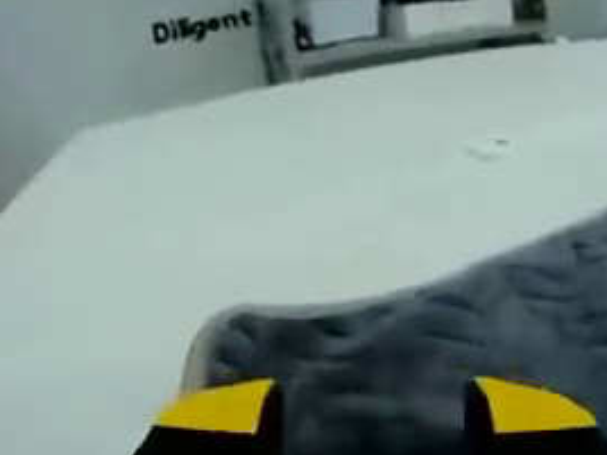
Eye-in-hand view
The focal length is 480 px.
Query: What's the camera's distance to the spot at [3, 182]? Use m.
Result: 2.21m
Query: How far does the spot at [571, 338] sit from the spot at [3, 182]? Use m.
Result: 2.69m
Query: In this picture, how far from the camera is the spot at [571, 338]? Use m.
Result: 0.15m
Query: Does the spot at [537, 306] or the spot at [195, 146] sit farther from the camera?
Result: the spot at [195, 146]
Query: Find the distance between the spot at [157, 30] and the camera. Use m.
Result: 2.27m
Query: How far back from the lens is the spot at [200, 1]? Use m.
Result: 2.27m
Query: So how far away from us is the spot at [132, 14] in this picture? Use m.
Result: 2.19m
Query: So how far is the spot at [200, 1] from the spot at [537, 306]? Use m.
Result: 2.50m
